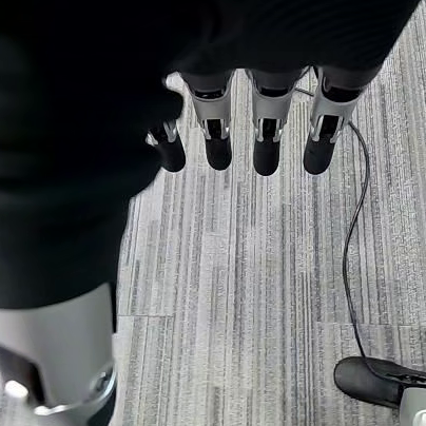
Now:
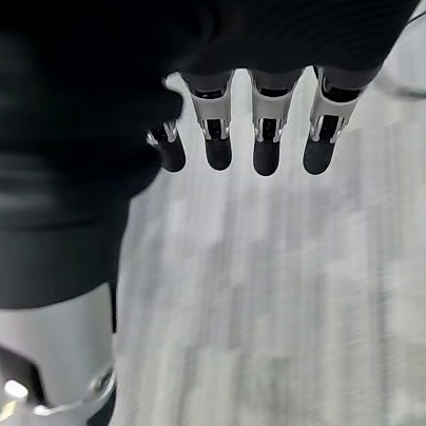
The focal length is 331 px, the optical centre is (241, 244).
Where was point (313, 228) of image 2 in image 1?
[203, 206]
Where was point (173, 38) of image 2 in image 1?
on the gripper
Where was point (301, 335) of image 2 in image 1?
[195, 297]
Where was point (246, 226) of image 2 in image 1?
[152, 210]
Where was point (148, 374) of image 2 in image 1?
hidden
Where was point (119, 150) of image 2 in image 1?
on the gripper
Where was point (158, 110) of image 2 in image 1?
on the gripper
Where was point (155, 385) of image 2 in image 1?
hidden
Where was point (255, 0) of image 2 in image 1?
on the gripper
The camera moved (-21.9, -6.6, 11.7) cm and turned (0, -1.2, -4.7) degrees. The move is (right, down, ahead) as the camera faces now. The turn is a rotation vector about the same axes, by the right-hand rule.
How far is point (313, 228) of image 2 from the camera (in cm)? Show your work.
Match in image 1: (203, 206)
Lens distortion: small
Corrected for the turn = (203, 206) rotated by (0, 1.2, 4.7) degrees = (213, 203)
Disparity in x = 213 - 313 = -100 px
Pixels from centre = 213 - 241 = -28 px
Depth = (focal length * move right - pixels from centre * move ahead) / disparity = (331 * (-21.9) - (-28) * 11.7) / (-100) = (-7248.9 - (-327.6)) / (-100) = -6921.3 / (-100) = 69.2 cm
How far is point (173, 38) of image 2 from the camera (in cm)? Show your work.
Match in image 1: it moves with the camera, so can't triangulate
Depth by eye: about 6.3 cm
